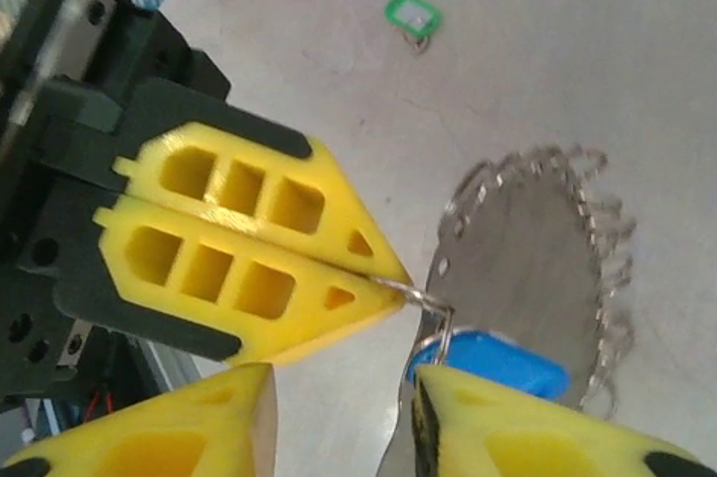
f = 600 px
Q1. The little green tag at 413,15: nearer than 47 centimetres to the end effector's fingertips?
A1. Yes

